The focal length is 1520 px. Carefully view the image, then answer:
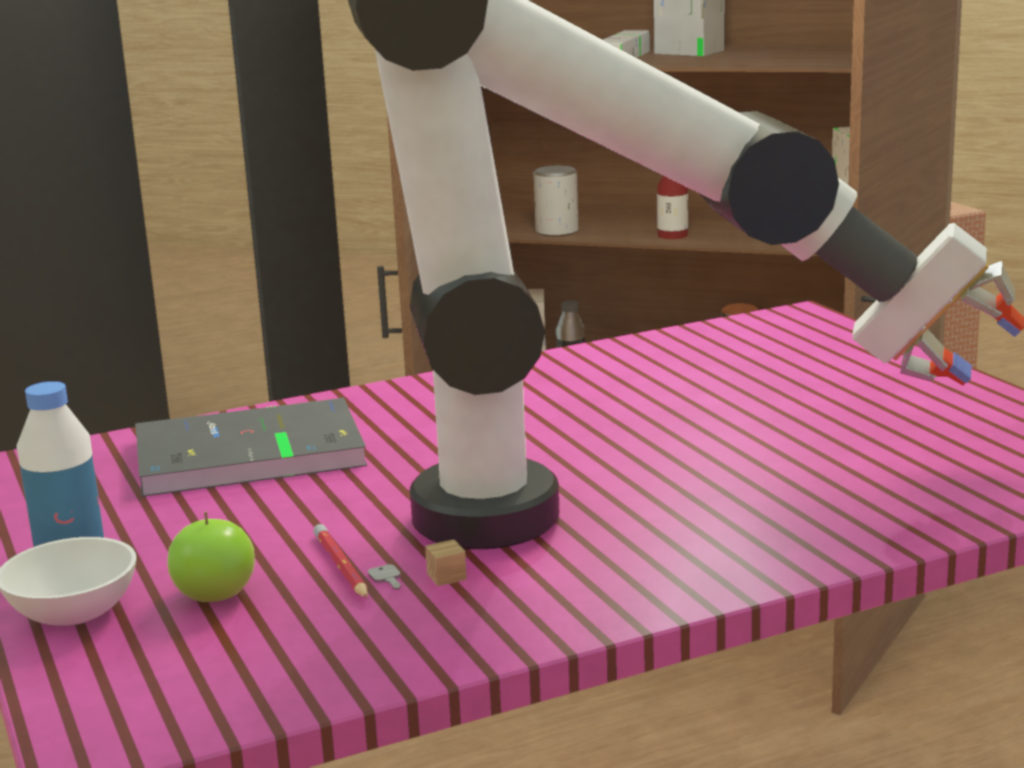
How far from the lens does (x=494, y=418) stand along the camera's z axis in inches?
47.59

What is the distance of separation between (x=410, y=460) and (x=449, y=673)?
0.389m

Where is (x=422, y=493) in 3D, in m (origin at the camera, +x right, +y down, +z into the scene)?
(-0.073, 0.089, 1.244)

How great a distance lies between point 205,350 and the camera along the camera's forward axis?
13.249 ft

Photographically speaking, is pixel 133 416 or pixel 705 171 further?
pixel 133 416

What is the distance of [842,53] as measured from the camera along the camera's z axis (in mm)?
2500

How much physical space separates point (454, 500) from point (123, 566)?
262mm

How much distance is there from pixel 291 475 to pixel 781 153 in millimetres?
518

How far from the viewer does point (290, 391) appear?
268.7cm

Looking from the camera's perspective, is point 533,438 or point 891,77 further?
point 891,77

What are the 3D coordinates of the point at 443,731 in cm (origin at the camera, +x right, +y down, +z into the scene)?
(-10.1, 51.4, 225.4)

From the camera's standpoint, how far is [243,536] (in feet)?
3.765

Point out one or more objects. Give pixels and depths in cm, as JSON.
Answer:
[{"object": "key", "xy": [385, 575], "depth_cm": 117.8}, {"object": "bottle", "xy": [57, 469], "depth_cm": 118.6}]

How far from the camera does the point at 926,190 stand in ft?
7.375

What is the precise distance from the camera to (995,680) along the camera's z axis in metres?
2.321

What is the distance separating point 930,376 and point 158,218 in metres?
4.169

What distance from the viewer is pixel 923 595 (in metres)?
2.565

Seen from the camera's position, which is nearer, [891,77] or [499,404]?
[499,404]
